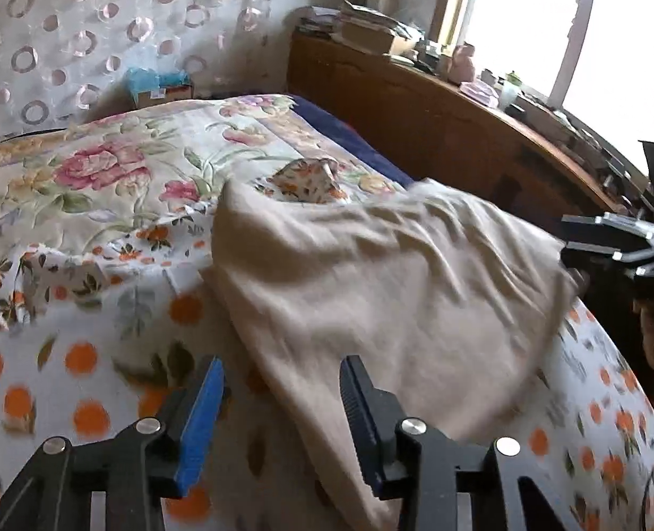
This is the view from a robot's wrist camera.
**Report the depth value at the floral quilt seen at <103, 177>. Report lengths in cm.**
Around 65 cm

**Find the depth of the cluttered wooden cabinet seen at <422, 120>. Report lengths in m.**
Around 1.34 m

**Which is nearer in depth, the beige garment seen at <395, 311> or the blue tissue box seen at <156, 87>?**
The beige garment

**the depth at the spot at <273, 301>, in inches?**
Around 6 in

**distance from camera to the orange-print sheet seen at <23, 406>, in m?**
Around 0.10 m

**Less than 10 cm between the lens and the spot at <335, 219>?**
No

